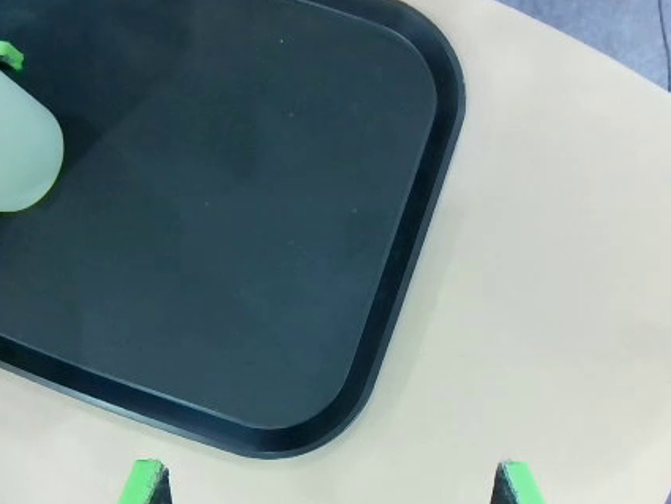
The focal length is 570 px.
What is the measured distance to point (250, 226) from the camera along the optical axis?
12.25 inches

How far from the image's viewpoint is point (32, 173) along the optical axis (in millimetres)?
266

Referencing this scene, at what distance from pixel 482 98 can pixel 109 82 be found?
219mm

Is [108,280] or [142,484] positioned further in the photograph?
[108,280]

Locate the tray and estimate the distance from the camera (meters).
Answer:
[220,203], 0.310 meters

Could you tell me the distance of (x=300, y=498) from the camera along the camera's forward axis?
0.315 meters

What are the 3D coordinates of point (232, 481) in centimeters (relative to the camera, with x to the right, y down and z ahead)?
(-6.1, 13.3, 31.2)

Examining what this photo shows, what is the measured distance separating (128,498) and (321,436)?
0.621 ft

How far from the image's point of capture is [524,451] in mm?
326

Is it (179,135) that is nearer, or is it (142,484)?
(142,484)

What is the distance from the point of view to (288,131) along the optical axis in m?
0.314

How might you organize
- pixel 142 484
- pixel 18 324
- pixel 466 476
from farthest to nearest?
pixel 466 476 > pixel 18 324 > pixel 142 484

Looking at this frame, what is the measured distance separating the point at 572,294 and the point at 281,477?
208mm

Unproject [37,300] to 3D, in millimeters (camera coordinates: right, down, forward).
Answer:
(-174, 25, 301)

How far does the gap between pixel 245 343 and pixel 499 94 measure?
21.0cm

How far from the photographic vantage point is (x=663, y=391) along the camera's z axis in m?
0.335

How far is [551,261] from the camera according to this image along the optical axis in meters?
0.329

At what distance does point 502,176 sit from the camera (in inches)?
12.87
